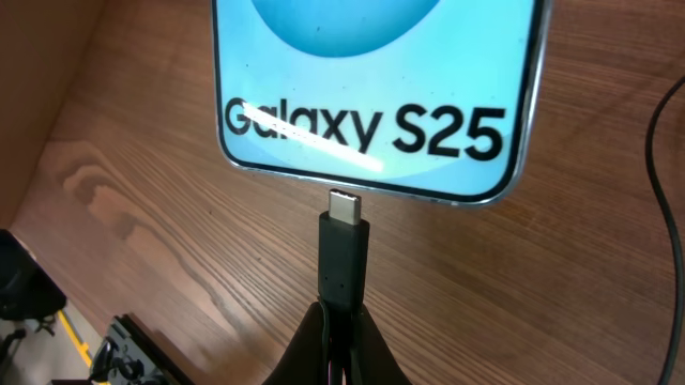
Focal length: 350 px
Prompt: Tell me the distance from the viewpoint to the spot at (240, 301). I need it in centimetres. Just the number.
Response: 42.4

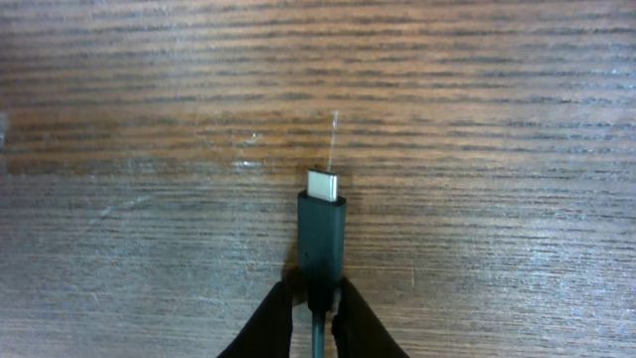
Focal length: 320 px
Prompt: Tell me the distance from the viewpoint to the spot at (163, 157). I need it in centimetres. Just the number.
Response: 8.6

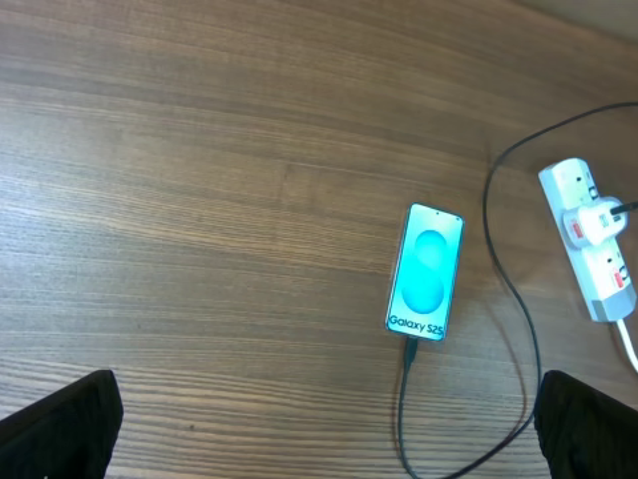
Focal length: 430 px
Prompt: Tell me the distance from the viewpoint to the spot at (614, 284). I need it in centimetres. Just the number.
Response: 51.7

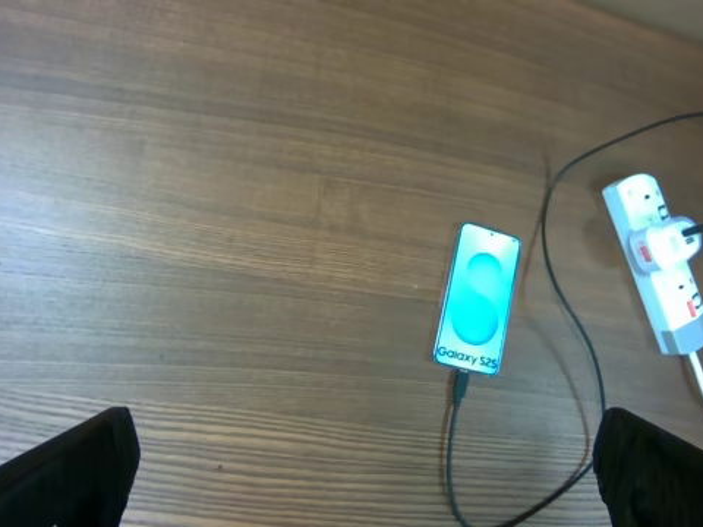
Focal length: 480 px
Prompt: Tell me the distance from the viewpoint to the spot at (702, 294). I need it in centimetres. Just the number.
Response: 55.1

